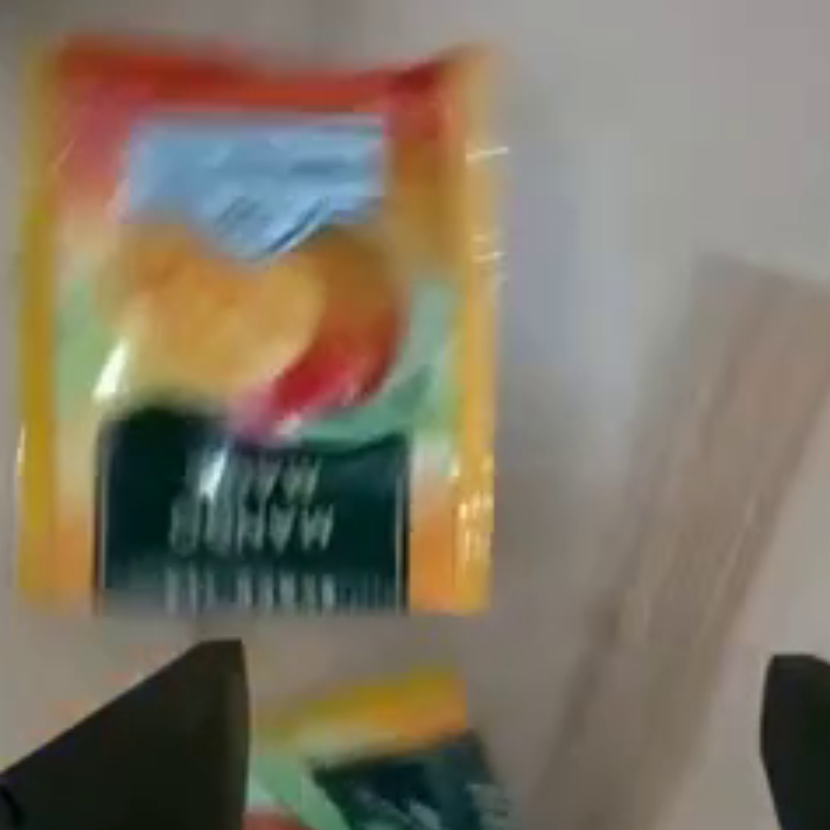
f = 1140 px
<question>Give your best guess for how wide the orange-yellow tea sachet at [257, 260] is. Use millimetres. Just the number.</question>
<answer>62</answer>
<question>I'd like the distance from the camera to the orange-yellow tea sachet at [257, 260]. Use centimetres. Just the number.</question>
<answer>14.9</answer>
